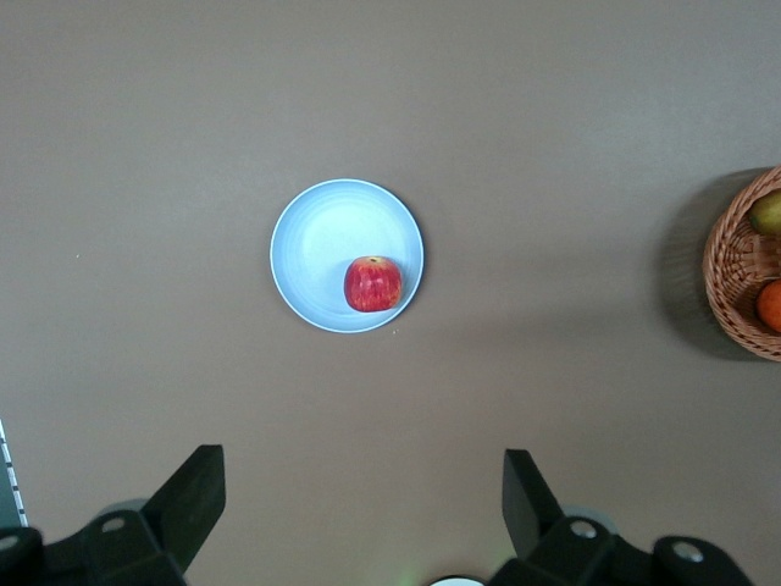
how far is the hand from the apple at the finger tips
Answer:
Something like 41.6 cm.
